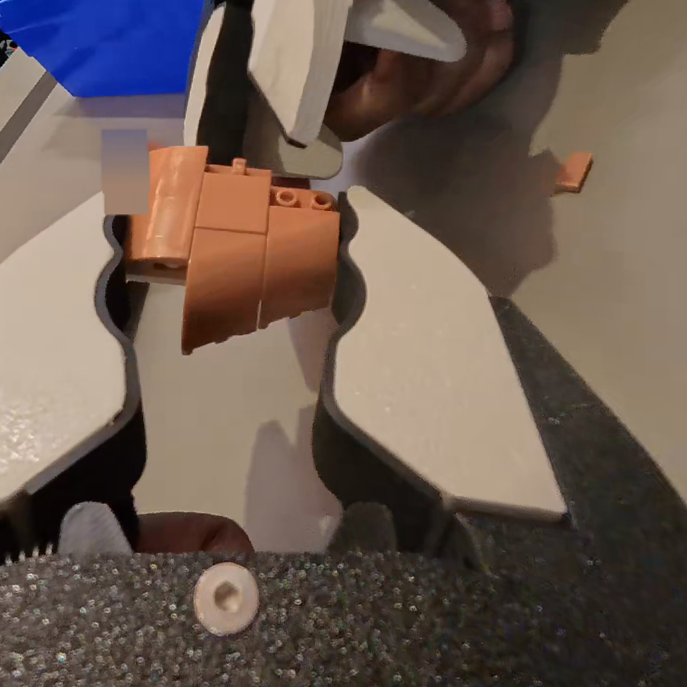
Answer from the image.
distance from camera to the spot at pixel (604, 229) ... 19.0 centimeters
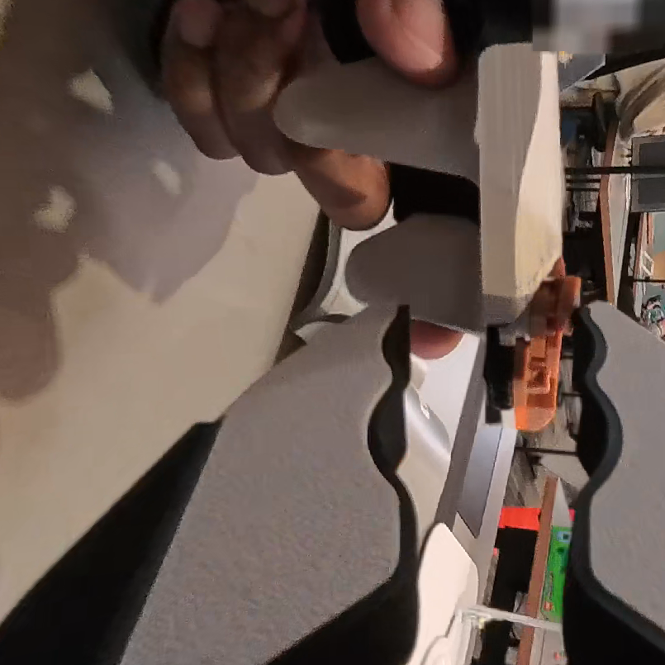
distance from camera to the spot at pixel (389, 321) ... 11.9 centimeters
